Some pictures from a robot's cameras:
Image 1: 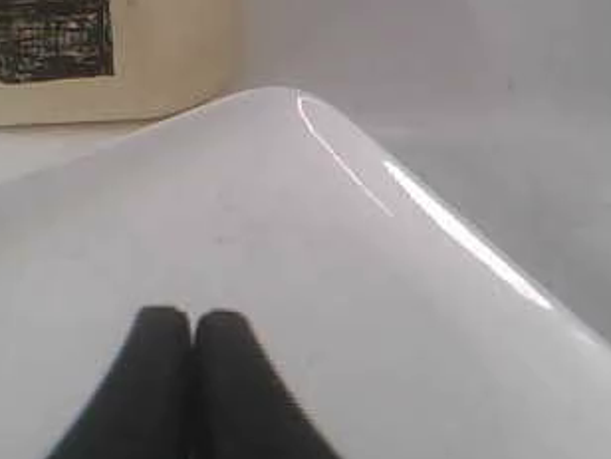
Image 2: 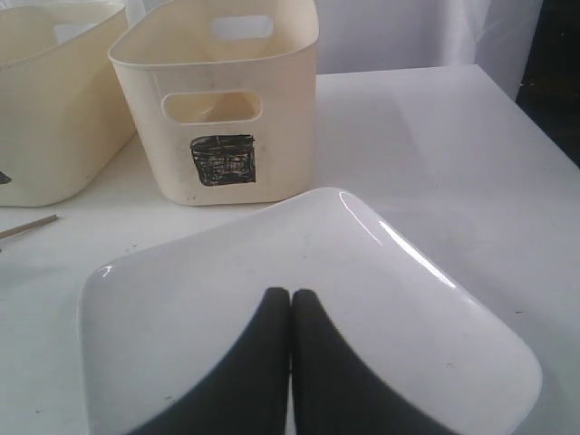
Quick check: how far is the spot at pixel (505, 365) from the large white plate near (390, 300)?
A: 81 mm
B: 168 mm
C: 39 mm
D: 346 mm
A
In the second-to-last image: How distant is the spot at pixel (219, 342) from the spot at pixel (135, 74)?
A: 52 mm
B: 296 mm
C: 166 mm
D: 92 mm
B
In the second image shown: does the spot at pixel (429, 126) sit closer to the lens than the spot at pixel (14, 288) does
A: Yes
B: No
B
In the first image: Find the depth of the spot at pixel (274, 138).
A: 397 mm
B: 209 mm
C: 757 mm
A
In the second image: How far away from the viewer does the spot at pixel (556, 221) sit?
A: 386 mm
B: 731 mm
A
